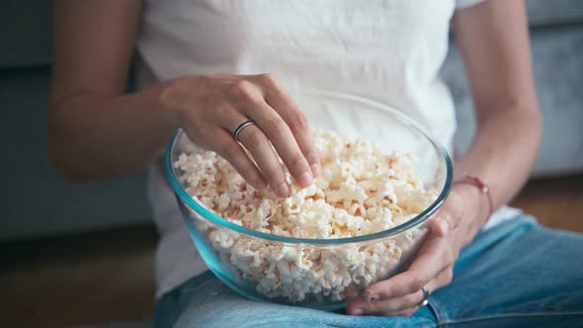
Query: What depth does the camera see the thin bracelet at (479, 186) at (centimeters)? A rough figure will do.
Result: roughly 88 cm
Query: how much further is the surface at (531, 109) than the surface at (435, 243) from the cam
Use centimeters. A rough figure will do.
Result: roughly 20 cm
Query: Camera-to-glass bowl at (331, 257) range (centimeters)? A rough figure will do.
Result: roughly 67 cm
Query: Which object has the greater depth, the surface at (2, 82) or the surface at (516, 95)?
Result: the surface at (2, 82)
